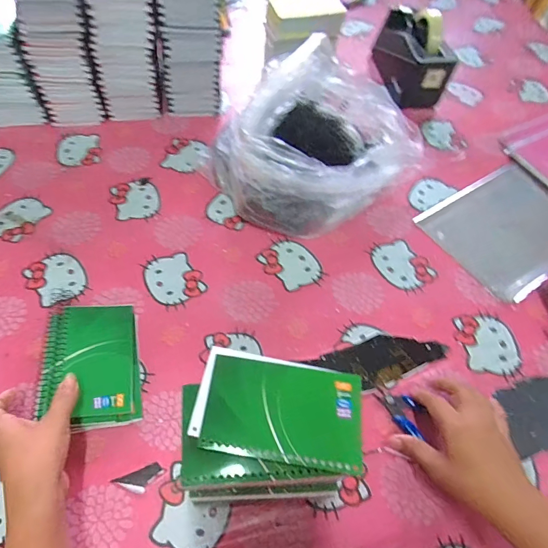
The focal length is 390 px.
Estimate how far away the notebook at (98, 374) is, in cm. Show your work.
Edges: (87, 306), (87, 428)
Actual size ≈ 13.9 cm
Size in pixels = 428 − 306 = 122 px
Distance from the camera = focal length × actual size ÷ size in pixels = 390 × 13.9 ÷ 122 = 44.4 cm
